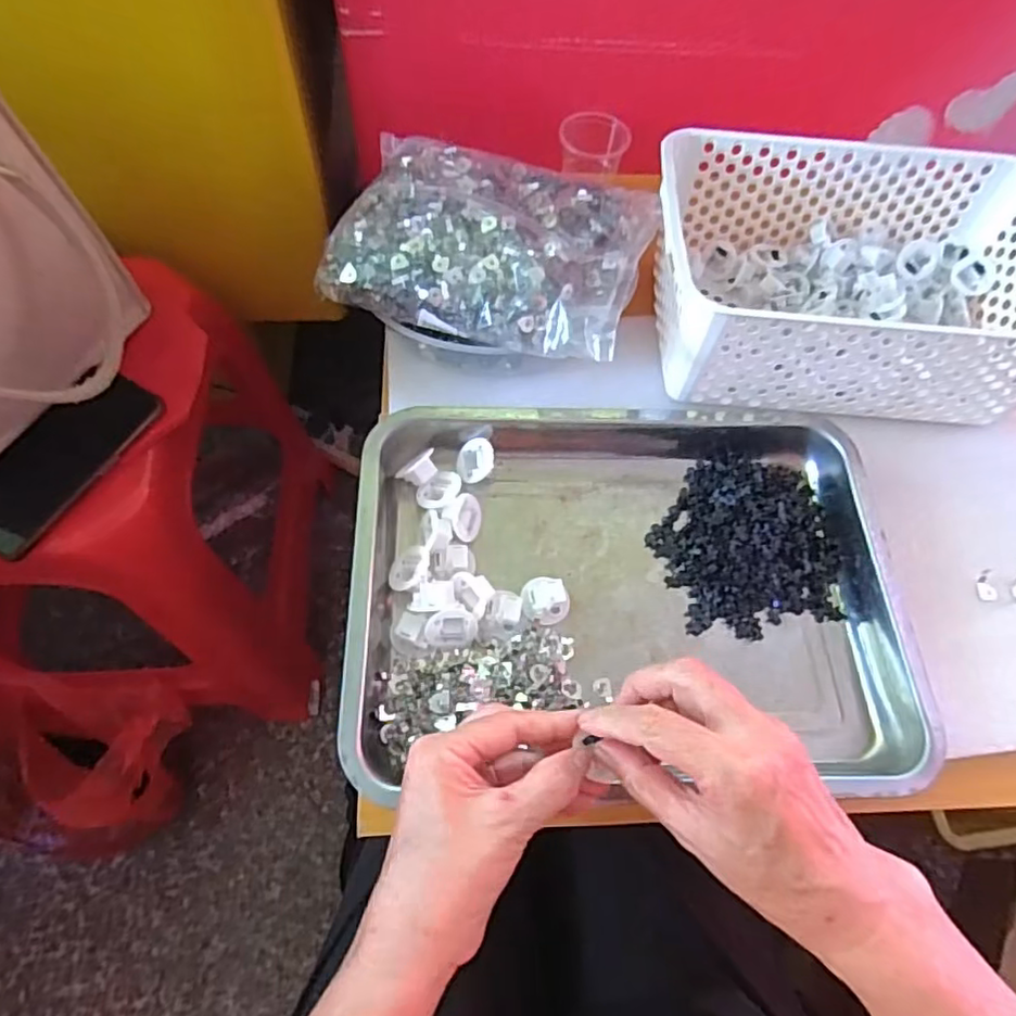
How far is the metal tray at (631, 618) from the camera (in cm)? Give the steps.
Edges: (337, 709), (932, 694)
True size ≈ 42.1 cm
Apparent size = √((932 - 337)² + (709 - 694)²) = 595 px
Focal length ≈ 660 px
Depth = focal length · true size / apparent size = 660 · 42.1 / 595 = 46.7 cm
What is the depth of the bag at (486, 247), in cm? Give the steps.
Edges: (342, 216), (635, 288)
True size ≈ 24.2 cm
Apparent size = √((635 - 342)² + (288 - 216)²) = 302 px
Depth = focal length · true size / apparent size = 660 · 24.2 / 302 = 52.9 cm
